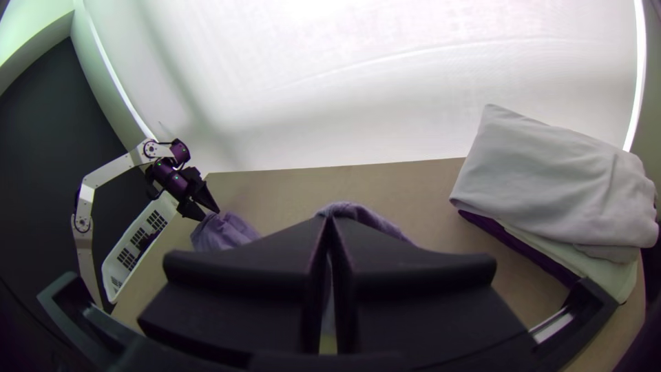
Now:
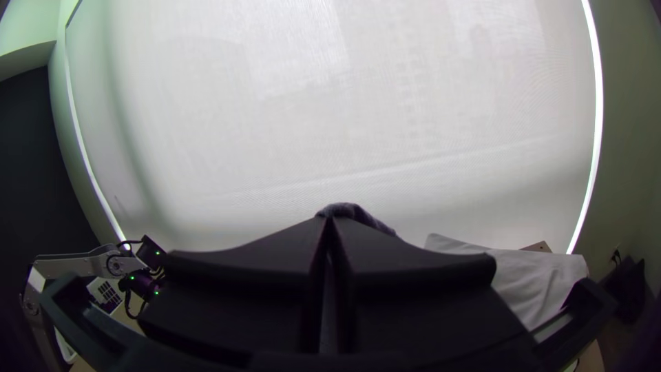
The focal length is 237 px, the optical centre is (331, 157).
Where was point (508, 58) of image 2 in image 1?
out of view
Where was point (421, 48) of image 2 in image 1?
out of view
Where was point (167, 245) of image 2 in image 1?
[215, 155]
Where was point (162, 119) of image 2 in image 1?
[200, 24]
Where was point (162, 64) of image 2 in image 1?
out of view
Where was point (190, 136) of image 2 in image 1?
[231, 31]
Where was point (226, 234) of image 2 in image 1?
[274, 127]
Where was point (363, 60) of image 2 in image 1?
out of view
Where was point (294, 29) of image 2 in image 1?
out of view
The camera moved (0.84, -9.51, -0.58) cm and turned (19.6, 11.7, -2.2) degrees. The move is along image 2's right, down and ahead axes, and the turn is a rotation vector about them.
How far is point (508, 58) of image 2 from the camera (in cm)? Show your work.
Match in image 1: out of view, so can't triangulate
Estimated depth ≈ 33.2 cm
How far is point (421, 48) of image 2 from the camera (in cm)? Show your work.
Match in image 1: out of view, so can't triangulate
Estimated depth ≈ 36.1 cm
